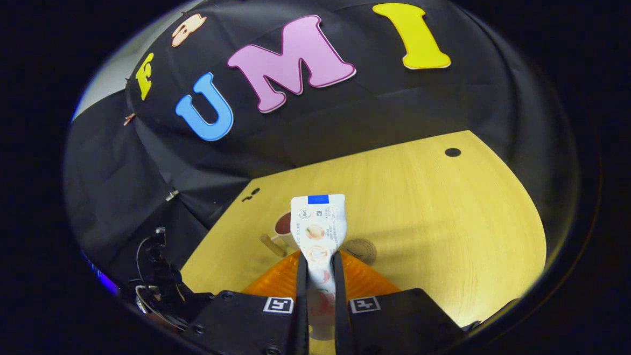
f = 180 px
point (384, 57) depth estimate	347 mm.
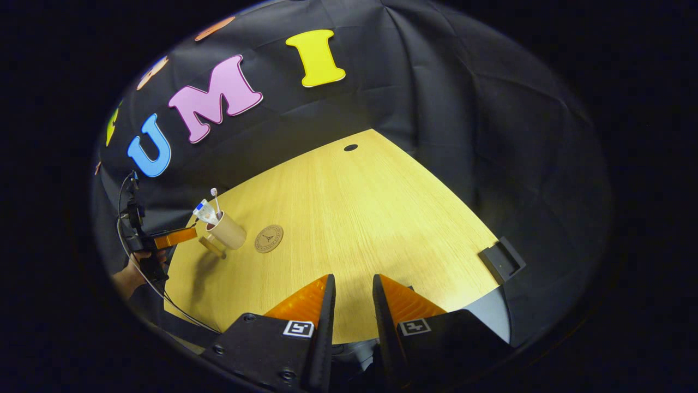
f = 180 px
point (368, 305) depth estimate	204 mm.
